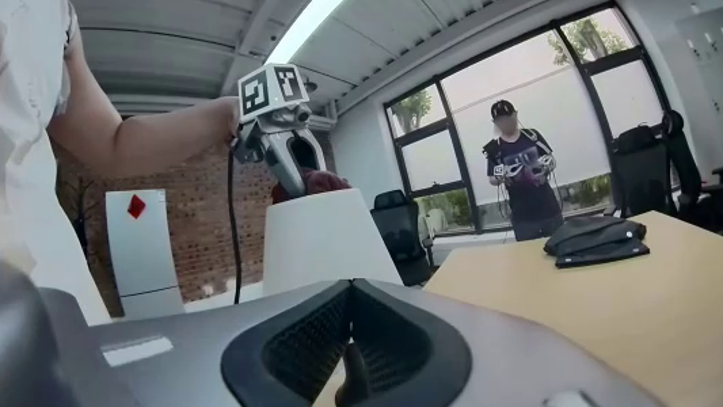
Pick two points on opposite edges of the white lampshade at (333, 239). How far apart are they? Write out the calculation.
True size ~ 15.2 cm
Opposite edges: (265, 245), (380, 236)
Size in the image = sqrt((380 - 265)**2 + (245 - 236)**2) = 115 px
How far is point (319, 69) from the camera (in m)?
2.568
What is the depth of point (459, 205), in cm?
255.4
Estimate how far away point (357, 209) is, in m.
0.266
